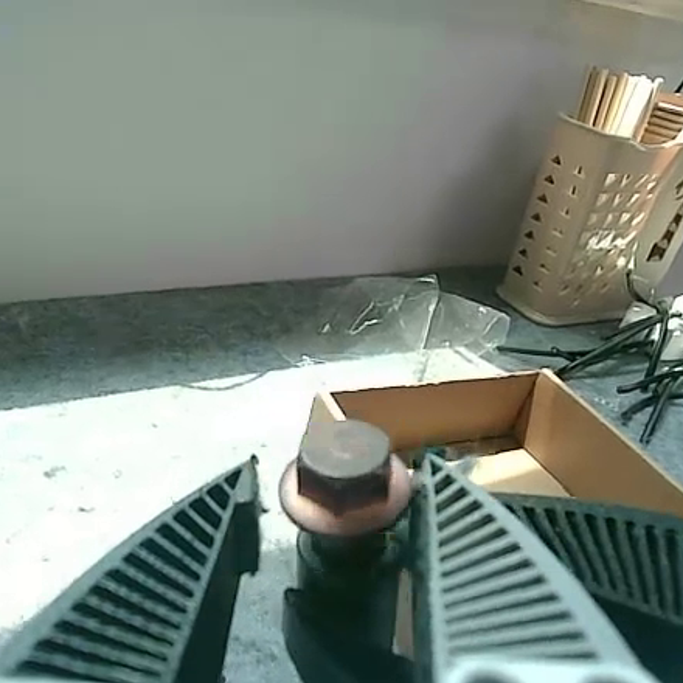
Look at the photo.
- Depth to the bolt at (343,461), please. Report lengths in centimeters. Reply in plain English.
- Approximately 11.7 cm.
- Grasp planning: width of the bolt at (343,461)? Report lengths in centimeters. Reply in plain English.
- roughly 1.6 cm
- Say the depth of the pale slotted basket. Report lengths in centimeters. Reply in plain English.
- It's about 54.0 cm away.
